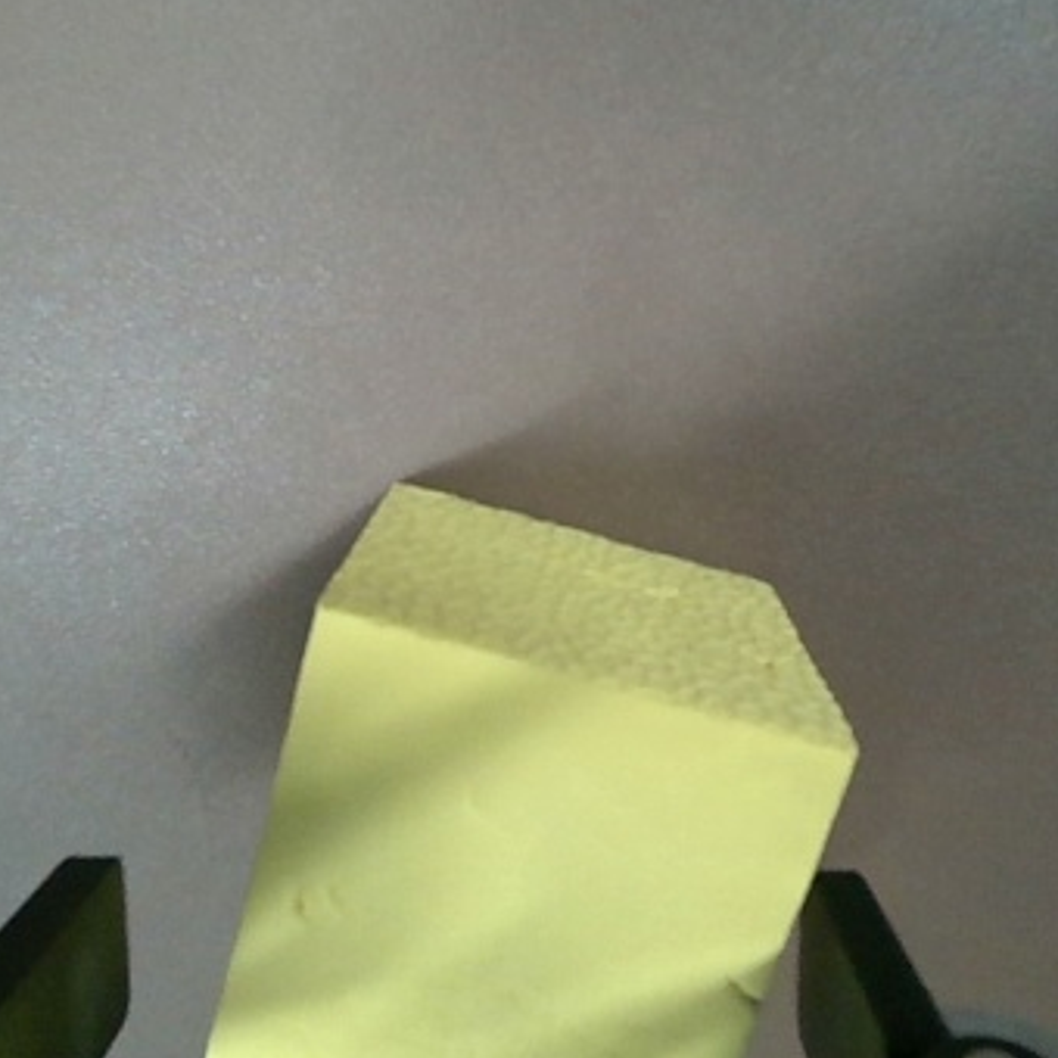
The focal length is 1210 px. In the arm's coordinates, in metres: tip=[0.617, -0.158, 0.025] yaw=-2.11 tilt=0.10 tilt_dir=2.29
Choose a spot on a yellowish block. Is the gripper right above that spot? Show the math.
Yellowish block: pixel (530, 916)
Going straight down, the gripper lands at: (463, 936)
Offset right in the image ≈ 0.011 m
Offset up in the image ≈ 0.021 m
Image right, in the arm's axes = (cos(yaw), sin(yaw)) = (cos(-2.11), sin(-2.11)) = (-0.513, -0.858)
Image up, in the arm's axes = (-sin(yaw), cos(yaw)) = (0.858, -0.513)
Move = offset right * image right + offset up * image up = 0.011 * (-0.513, -0.858) + 0.021 * (0.858, -0.513) = (0.012, -0.020) m
New position = tip + move = (0.617, -0.158) + (0.012, -0.020) = (0.629, -0.178) m
Distance to move = sqrt(0.012^2 + (-0.020)^2) = 0.023 m
Lined up (within 0.02 m)? 0.023 >= 0.02, so no
